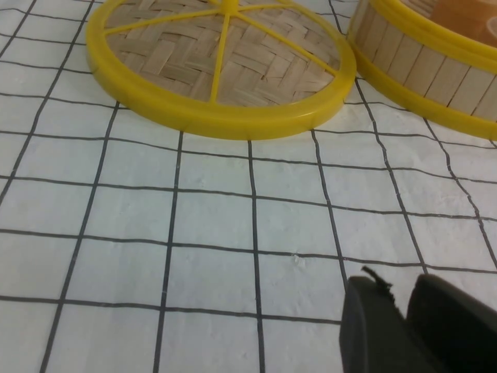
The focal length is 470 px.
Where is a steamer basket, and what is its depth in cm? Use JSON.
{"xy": [442, 83], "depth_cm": 35.6}
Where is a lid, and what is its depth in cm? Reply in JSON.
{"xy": [221, 62], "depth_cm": 34.5}
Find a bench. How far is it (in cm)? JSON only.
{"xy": [210, 217], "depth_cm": 27.2}
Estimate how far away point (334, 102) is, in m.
0.35
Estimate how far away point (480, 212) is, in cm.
30.5
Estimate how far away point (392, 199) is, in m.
0.30
